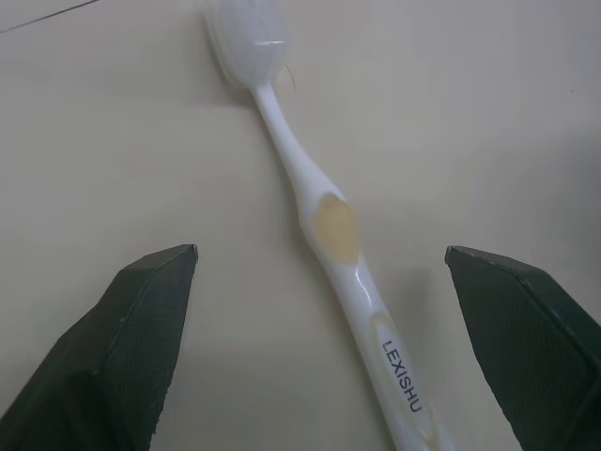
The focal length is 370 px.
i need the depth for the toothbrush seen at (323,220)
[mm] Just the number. 103
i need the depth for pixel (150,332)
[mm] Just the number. 69
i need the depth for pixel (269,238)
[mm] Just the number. 109
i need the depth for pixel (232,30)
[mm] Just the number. 117
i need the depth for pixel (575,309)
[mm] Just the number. 63
